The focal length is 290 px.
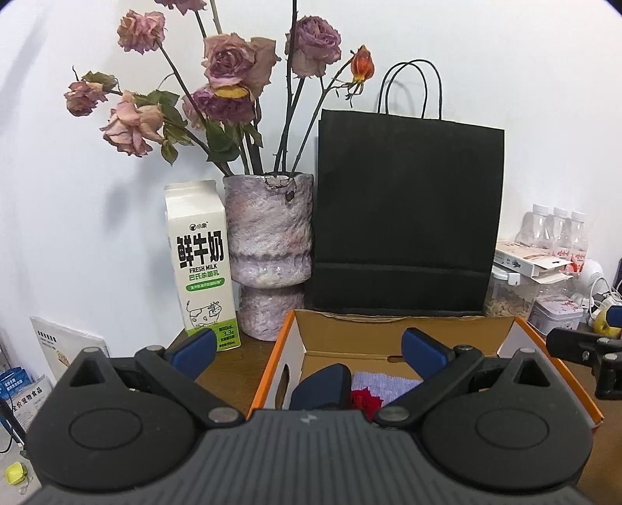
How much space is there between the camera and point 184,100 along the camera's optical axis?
33.1 centimetres

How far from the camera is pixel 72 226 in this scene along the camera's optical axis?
20.53 inches

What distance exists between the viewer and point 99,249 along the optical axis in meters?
0.532

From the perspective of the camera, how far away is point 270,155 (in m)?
0.448

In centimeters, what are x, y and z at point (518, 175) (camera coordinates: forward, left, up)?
(41.4, -38.3, 15.3)

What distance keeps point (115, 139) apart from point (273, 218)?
20.9 cm

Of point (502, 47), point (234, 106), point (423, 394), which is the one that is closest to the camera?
point (423, 394)

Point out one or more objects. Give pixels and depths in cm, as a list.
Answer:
- white milk carton (200, 264): 34.1 cm

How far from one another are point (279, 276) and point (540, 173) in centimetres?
51.5

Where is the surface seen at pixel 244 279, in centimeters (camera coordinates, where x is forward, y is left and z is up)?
(37.4, 8.5, -2.7)

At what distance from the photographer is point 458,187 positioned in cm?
33.0

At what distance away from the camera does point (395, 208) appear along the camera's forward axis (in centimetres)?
35.3

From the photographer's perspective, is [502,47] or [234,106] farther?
[502,47]

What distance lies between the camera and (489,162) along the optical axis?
0.309 meters

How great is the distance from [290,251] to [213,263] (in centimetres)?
10.0

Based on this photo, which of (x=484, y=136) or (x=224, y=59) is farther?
(x=484, y=136)

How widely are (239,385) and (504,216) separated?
514mm

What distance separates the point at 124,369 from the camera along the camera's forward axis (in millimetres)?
78
